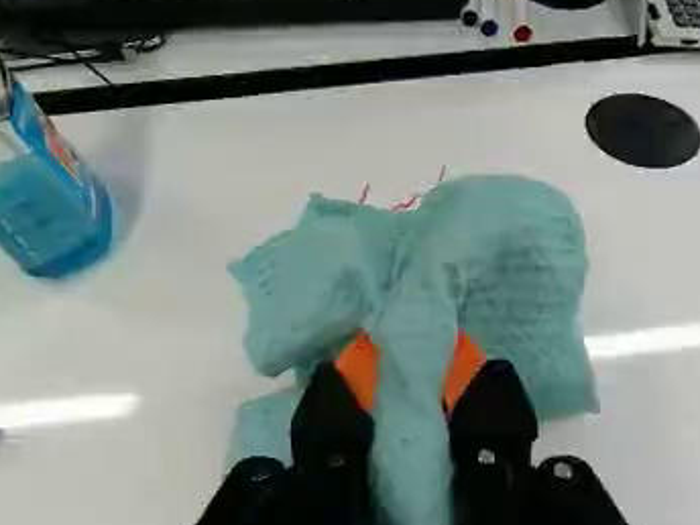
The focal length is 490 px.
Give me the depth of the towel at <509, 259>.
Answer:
roughly 0.160m
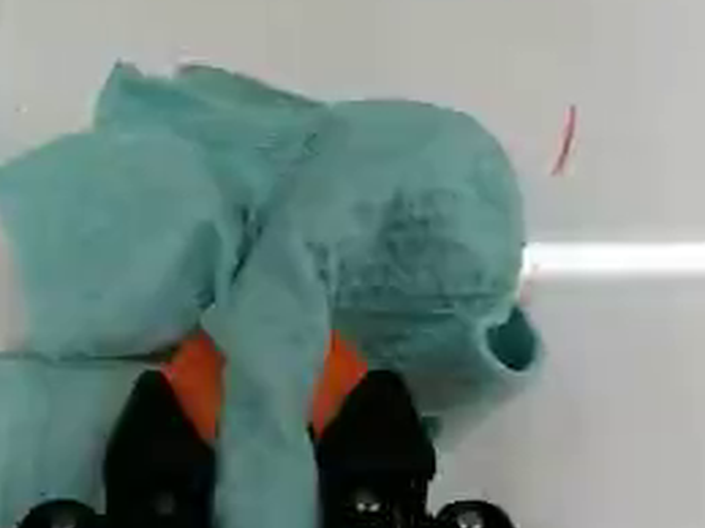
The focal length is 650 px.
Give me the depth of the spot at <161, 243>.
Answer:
roughly 0.155m
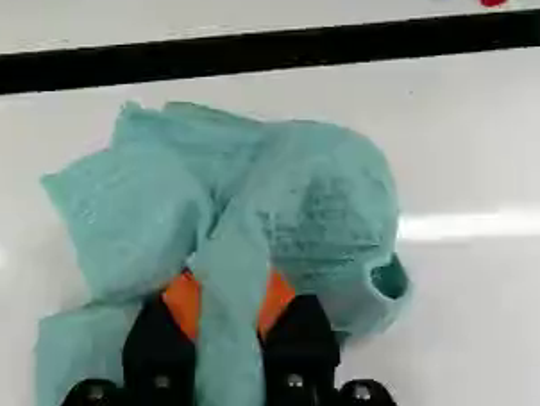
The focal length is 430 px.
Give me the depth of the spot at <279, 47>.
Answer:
roughly 0.274m
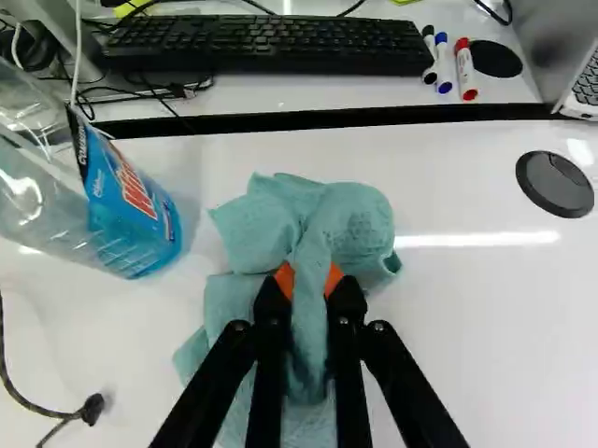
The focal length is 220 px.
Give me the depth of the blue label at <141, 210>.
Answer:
roughly 0.167m
